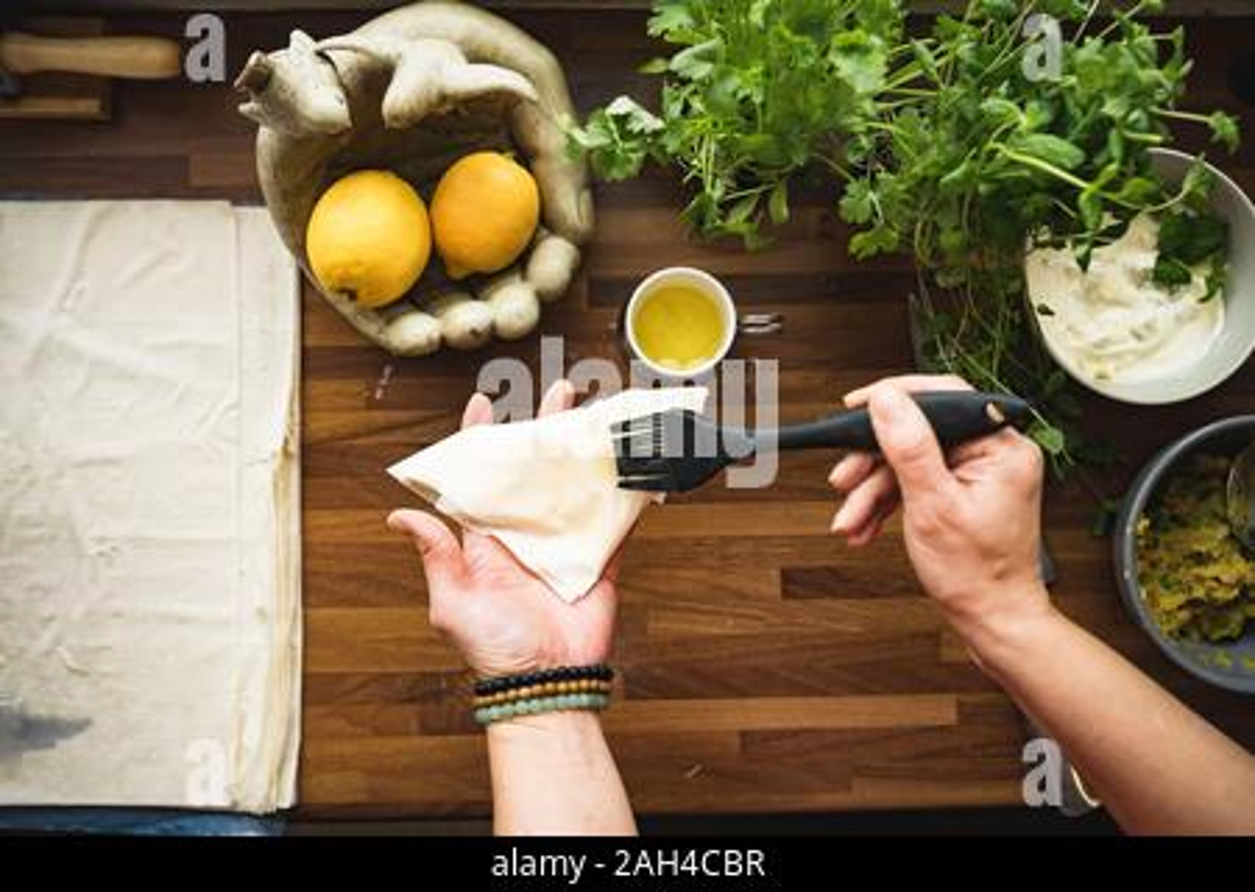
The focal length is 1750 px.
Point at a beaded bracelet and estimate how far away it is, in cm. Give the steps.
Pixel: (542, 678)
Edges: (475, 687), (612, 670)
Apparent size = sqrt((612 - 475)**2 + (687 - 670)**2) = 138 px
True size ~ 7.1 cm
Depth = focal length * true size / apparent size = 1750 * 7.1 / 138 = 90.0 cm
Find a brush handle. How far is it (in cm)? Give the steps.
Pixel: (935, 408)
Edges: (754, 441), (1030, 408)
Apparent size = sqrt((1030 - 754)**2 + (441 - 408)**2) = 278 px
True size ~ 13.3 cm
Depth = focal length * true size / apparent size = 1750 * 13.3 / 278 = 83.7 cm
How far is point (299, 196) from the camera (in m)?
0.934
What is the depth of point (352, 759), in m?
0.993
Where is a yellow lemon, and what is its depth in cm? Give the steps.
Pixel: (369, 238)
Edges: (363, 305), (375, 171)
Apparent size = sqrt((375 - 363)**2 + (305 - 171)**2) = 135 px
True size ~ 7.0 cm
Depth = focal length * true size / apparent size = 1750 * 7.0 / 135 = 90.7 cm
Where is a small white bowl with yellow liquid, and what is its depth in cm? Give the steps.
Pixel: (679, 321)
Edges: (634, 355), (726, 291)
Apparent size = sqrt((726 - 634)**2 + (355 - 291)**2) = 112 px
True size ~ 6.2 cm
Depth = focal length * true size / apparent size = 1750 * 6.2 / 112 = 96.9 cm
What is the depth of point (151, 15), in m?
1.018
